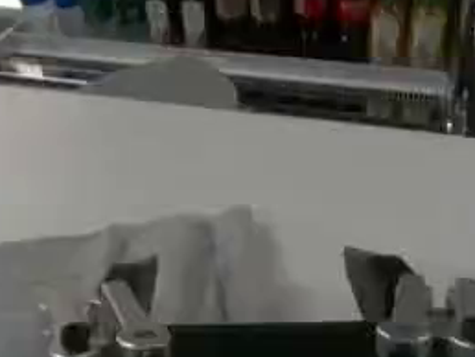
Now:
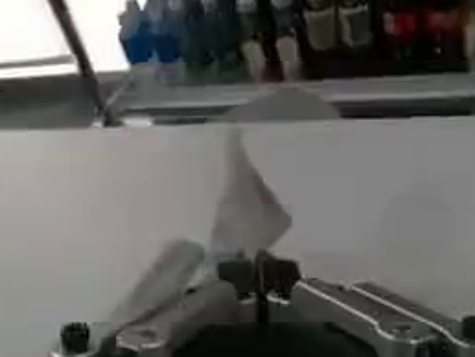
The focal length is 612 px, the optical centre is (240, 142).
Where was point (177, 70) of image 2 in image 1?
[74, 18]
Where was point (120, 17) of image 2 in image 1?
out of view
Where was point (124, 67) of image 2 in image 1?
[15, 5]
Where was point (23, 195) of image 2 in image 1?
out of view
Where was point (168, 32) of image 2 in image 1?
out of view
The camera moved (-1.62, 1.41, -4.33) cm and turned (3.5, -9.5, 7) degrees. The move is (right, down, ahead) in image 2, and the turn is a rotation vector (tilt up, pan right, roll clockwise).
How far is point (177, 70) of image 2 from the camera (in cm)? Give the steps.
Match in image 1: (74, 18)
Lens distortion: small
With the camera's turn undone = (74, 18) rotated by (-3.5, 9.5, -7) degrees = (169, 74)
Disparity in x = 169 - 177 = -8 px, too small to triangulate
Estimated depth ≈ 136.0 cm
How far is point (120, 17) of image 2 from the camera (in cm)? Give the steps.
Match in image 1: out of view, so can't triangulate
Estimated depth ≈ 136.9 cm
